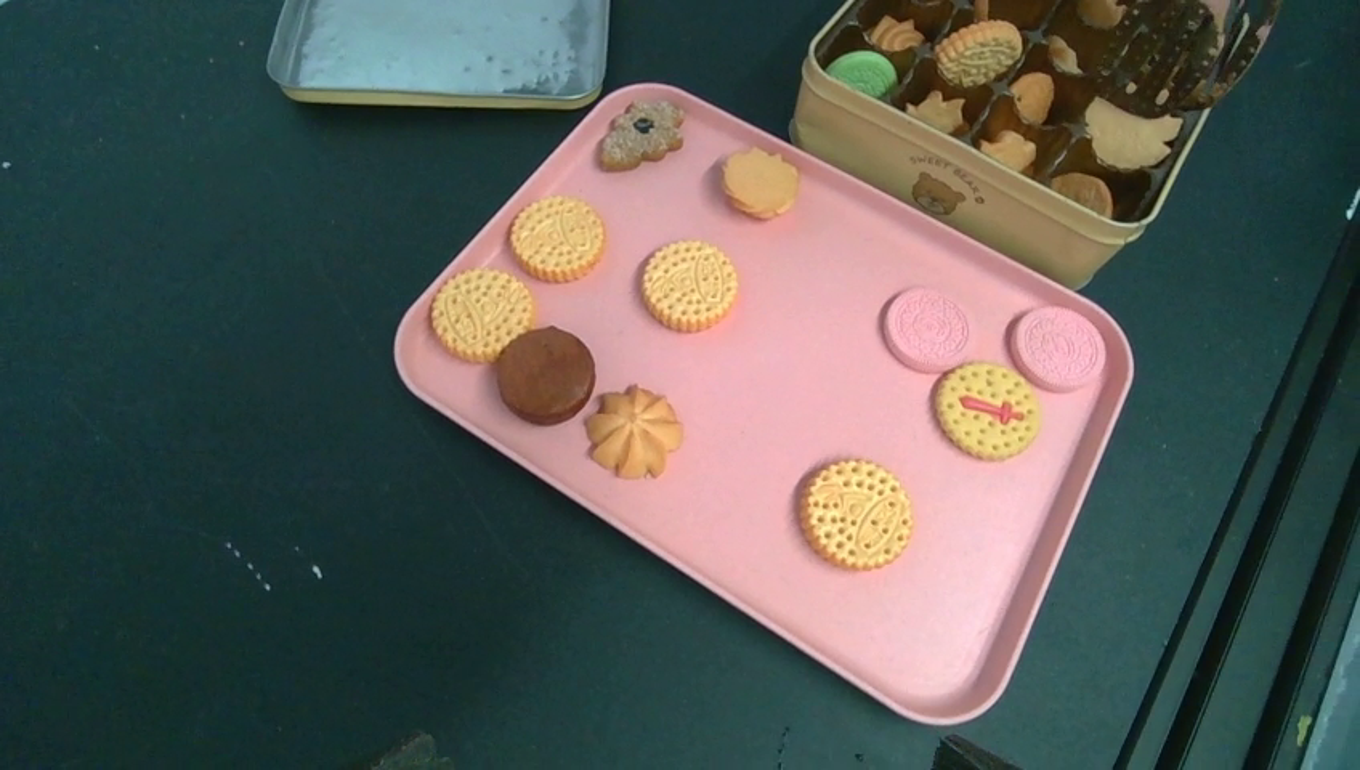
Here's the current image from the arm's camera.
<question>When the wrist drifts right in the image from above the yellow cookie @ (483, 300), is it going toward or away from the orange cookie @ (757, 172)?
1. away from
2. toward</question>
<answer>2</answer>
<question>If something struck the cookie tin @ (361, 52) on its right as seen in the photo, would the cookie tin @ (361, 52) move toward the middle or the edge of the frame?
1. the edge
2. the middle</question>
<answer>1</answer>
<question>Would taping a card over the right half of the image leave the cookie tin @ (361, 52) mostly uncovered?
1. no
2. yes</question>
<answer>2</answer>
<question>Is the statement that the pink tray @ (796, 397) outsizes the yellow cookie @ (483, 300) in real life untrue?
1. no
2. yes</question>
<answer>1</answer>
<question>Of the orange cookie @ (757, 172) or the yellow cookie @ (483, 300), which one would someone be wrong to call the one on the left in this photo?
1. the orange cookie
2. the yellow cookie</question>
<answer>1</answer>
